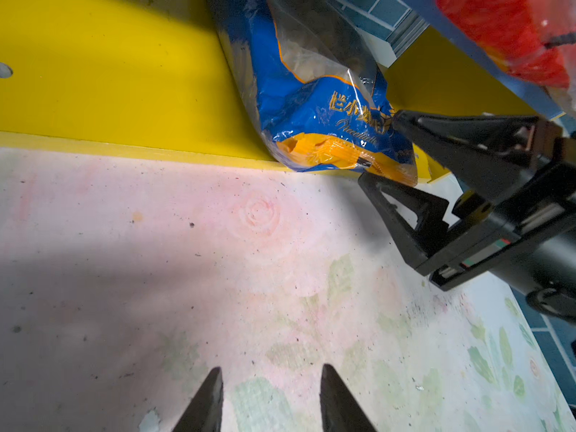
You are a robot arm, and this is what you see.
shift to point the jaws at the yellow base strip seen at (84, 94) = Left: 0.110 m / up: 0.094 m.
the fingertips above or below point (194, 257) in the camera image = Below.
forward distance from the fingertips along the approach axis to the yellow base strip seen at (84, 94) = 0.107 m.
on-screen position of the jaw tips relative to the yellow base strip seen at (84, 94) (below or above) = Below.
